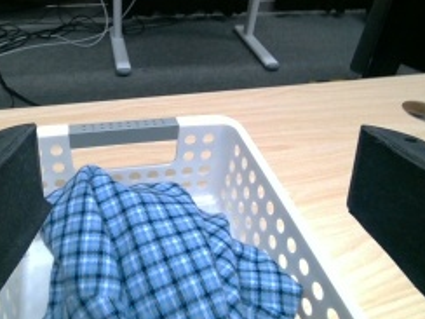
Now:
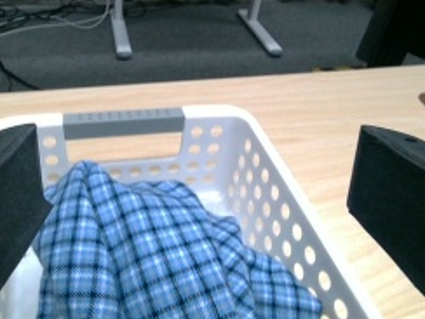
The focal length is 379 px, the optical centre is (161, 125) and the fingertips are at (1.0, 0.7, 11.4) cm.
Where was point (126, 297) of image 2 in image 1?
[127, 279]
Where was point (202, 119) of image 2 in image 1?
[195, 127]
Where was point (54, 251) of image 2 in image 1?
[64, 242]
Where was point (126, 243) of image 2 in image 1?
[126, 233]
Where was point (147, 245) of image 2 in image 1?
[145, 234]
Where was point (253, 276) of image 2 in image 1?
[241, 265]
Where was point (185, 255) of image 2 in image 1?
[178, 242]
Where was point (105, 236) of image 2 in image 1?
[108, 228]
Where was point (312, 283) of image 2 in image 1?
[294, 270]
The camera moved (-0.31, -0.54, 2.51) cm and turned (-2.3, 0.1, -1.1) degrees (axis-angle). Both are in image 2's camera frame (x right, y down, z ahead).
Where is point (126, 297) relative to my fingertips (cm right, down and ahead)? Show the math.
In image 1: (127, 279)
Lens distortion: small
Without the rotation = (127, 279) rotated by (2.3, -0.1, 1.1) degrees = (124, 261)
Parallax in y = 261 − 297 = -36 px
Pixels from centre = 261 − 125 = 136 px
Depth = (focal length × move down − pixels from centre × move ahead) ÷ parallax = (379 × (-0.54) − 136 × 2.51) ÷ (-36) = (-204.66 − 341.36) ÷ (-36) = -546.02 ÷ (-36) = 15.2 cm
Right of the camera = (x − centre x) × depth ÷ focal length = (126 − 161) × 15.2 ÷ 379 = -1.4 cm
Down from the camera = (y − centre y) × depth ÷ focal length = (297 − 125) × 15.2 ÷ 379 = 6.9 cm
Offset = (right, down, depth) − fingertips = (-1.4, 6.9, 15.2) − (1.0, 0.7, 11.4) = (-2.4, 6.2, 3.8) cm
Between the fingers? no
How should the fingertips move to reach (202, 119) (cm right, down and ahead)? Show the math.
In image 1: (195, 127)
Lens distortion: small
Without the rotation = (195, 127) rotated by (2.3, -0.1, 1.1) degrees = (194, 112)
Parallax in x = 194 − 202 = -8 px, too small to triangulate
Depth by eye ≈ 25.7 cm
Right of the camera = (x − centre x) × depth ÷ focal length = (202 − 161) × 25.7 ÷ 379 = 2.8 cm
Down from the camera = (y − centre y) × depth ÷ focal length = (119 − 125) × 25.7 ÷ 379 = -0.4 cm
Offset = (right, down, depth) − fingertips = (2.8, -0.4, 25.7) − (1.0, 0.7, 11.4) = (1.8, -1.1, 14.3) cm
Between the fingers? no
